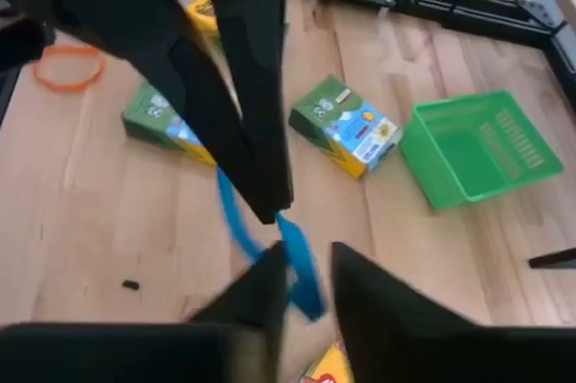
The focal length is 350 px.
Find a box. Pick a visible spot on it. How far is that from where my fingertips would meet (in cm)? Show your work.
Where the fingertips would meet: at (318, 253), depth: about 10.9 cm
Box: at (334, 118), depth: about 35.8 cm
Ahead = object depth - fingertip depth = 35.8 - 10.9 = 24.9 cm
Right of the fingertips: about 4.1 cm
Down from the fingertips: about -9.7 cm
Distance = sqrt(ahead^2 + right^2 + down^2) = sqrt(24.9^2 + 4.1^2 + (-9.7)^2) = 27.0 cm
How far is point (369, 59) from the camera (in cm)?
45.6
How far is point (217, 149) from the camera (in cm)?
9.2
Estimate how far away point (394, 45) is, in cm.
48.4
